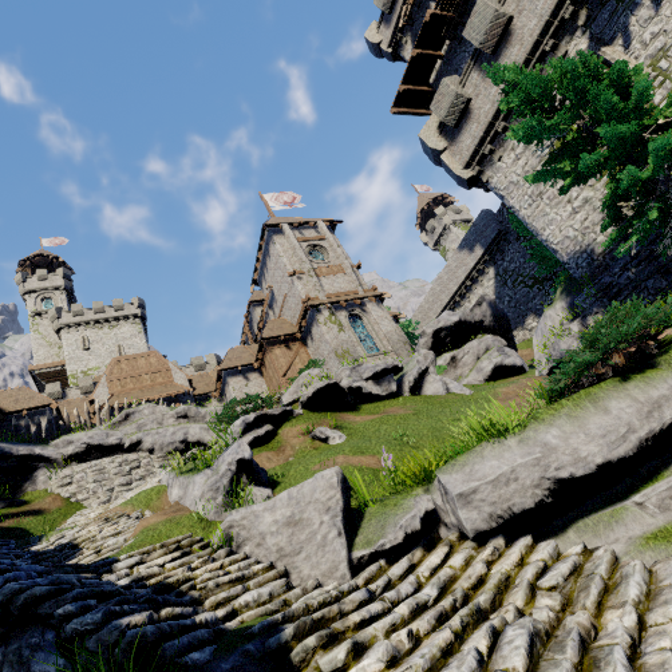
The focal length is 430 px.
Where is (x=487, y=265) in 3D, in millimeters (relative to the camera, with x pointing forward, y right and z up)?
(38114, 12727, 5766)

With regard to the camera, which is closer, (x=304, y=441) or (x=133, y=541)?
(x=133, y=541)

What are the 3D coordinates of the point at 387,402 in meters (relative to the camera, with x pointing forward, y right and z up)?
(18.11, 2.11, -2.86)

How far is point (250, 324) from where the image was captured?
143ft

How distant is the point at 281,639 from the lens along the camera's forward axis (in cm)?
393

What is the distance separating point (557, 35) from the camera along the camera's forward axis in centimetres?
1753

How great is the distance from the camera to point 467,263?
39.3 m

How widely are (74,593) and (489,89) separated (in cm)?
2245

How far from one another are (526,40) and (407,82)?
12.9 metres

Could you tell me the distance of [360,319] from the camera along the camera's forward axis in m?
32.5

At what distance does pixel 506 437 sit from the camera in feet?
22.8

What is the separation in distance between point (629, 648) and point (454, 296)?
128 ft

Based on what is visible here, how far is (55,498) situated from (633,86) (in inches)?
897

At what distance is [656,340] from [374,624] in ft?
22.1

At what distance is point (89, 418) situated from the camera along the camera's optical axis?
21576mm

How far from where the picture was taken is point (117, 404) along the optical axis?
22.6 m

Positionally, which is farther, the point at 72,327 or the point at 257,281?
the point at 72,327

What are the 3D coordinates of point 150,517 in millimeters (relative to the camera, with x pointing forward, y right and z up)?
(9316, -4309, -4220)

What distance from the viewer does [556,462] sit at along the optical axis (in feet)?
20.4

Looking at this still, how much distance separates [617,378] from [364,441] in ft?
24.8

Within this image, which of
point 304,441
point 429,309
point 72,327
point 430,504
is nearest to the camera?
point 430,504

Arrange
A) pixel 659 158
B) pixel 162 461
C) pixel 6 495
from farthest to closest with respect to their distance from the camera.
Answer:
pixel 162 461
pixel 6 495
pixel 659 158

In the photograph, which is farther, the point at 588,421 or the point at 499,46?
the point at 499,46
